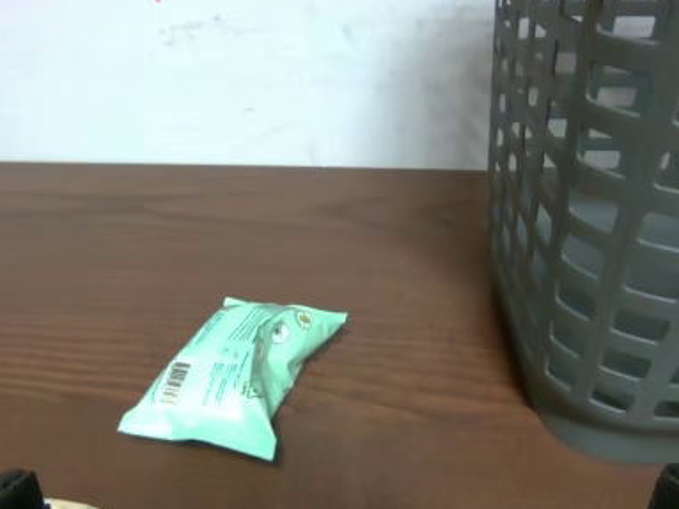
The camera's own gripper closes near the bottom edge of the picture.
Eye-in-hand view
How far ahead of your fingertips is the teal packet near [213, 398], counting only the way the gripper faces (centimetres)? 17 cm
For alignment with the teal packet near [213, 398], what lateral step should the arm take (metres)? Left: 0.05 m
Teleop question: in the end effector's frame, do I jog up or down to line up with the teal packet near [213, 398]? Down
